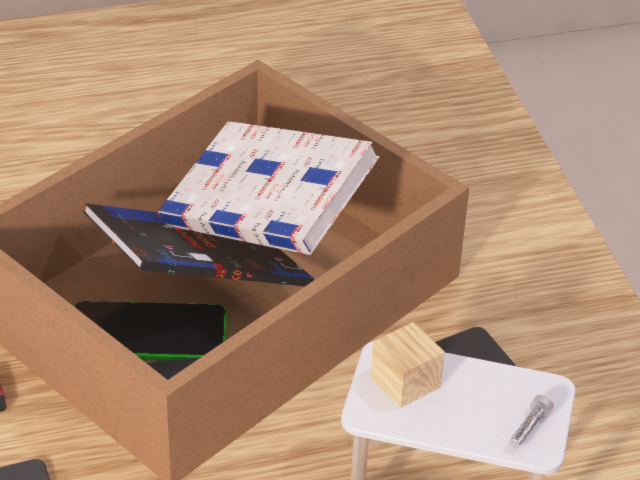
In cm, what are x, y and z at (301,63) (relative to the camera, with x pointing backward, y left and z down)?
(-194.4, 2.2, -21.3)

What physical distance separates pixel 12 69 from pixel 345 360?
0.612 meters

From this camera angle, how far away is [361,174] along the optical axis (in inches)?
60.42

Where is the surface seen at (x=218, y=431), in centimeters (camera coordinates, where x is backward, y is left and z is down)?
(-146.4, 9.2, 17.4)

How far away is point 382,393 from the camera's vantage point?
1378 mm

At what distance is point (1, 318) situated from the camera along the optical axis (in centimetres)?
154.4

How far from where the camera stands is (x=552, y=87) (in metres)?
3.020

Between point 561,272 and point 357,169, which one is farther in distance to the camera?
point 561,272

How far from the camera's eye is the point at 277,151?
1.585m

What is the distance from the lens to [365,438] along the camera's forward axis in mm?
1360

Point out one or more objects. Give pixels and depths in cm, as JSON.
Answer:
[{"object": "bolt", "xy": [537, 412], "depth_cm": 134.9}]

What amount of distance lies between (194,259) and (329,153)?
0.165 metres

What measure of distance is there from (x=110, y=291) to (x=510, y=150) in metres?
0.497

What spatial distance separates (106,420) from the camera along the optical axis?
1.483 meters

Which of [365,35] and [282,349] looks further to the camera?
[365,35]

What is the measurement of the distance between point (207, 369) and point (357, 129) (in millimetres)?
369

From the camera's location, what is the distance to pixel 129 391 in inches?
55.84
